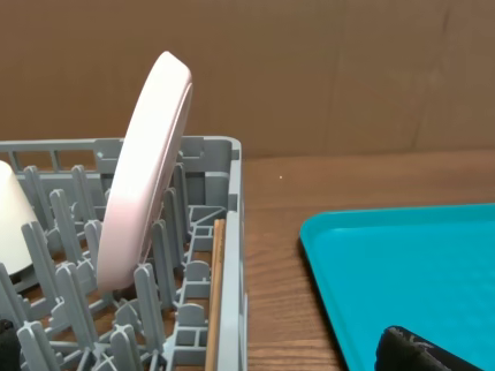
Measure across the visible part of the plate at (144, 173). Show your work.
Real size: about 15.9 cm
Edge pixels: (108, 290), (177, 57)
Size in the image = sqrt((177 - 108)^2 + (290 - 57)^2) = 243 px
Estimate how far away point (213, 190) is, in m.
0.44
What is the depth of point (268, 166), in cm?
58.8
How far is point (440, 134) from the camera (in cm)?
59.0
